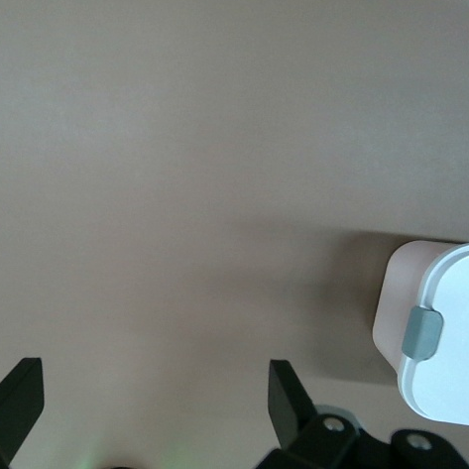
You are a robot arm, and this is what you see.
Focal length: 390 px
Prompt: Estimate the left/right move needed to align the gripper with the box at pixel <443, 331>.
Response: 331 mm to the right

Prompt: How far must the jaws travel forward to reach the level of the box at pixel <443, 331>?
Response: 293 mm

